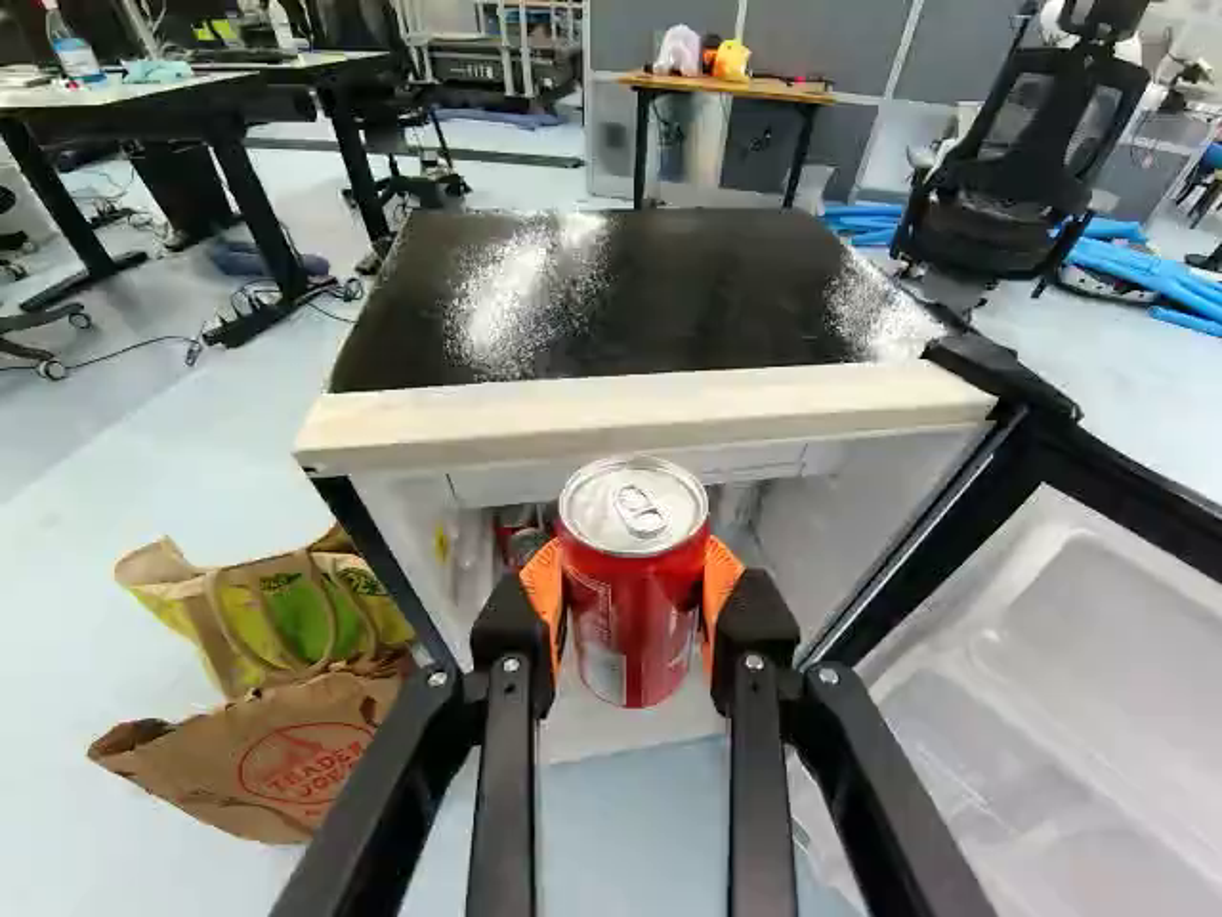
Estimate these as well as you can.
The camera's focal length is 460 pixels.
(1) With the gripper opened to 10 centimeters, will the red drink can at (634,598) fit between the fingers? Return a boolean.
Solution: true
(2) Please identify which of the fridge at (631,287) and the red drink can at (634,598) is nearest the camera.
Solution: the red drink can
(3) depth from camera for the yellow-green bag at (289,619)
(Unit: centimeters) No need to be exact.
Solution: 84 centimeters
